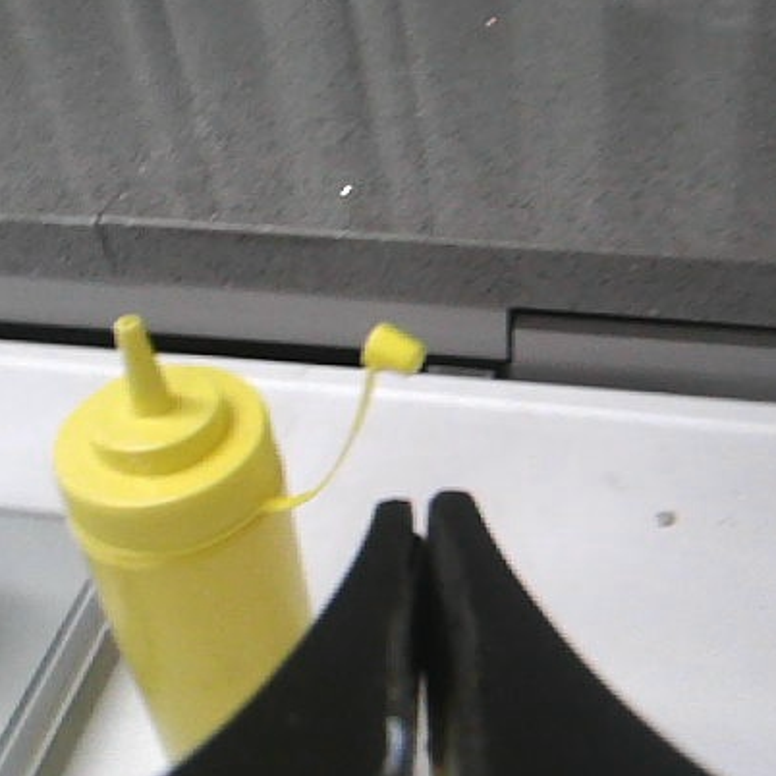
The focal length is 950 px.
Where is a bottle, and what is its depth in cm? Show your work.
Location: (188, 553)
Edges: (55, 446), (299, 552)
Span in the image = √((299 − 55)² + (552 − 446)²) = 266 px
Actual span ≈ 7.9 cm
Depth = focal length × actual span ÷ span in the image = 950 × 7.9 ÷ 266 = 28.2 cm
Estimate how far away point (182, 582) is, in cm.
26.2
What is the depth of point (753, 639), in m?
0.39
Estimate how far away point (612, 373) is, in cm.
53.3
